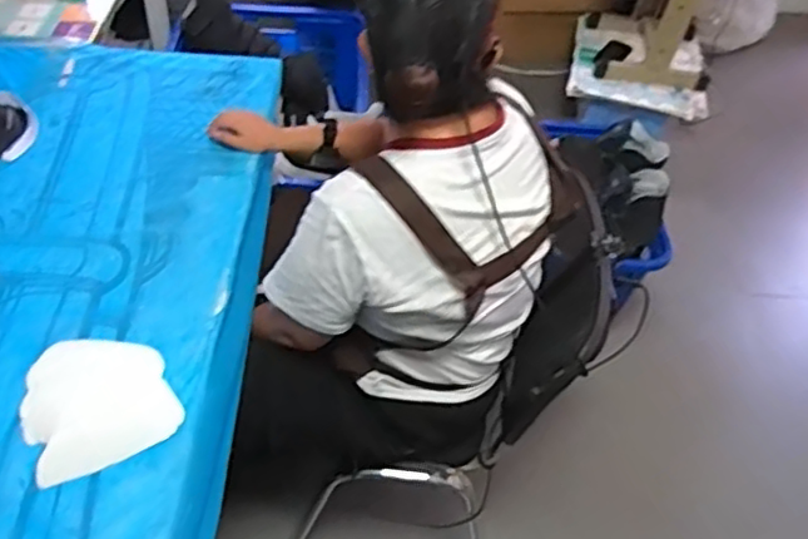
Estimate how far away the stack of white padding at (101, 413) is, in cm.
106.0
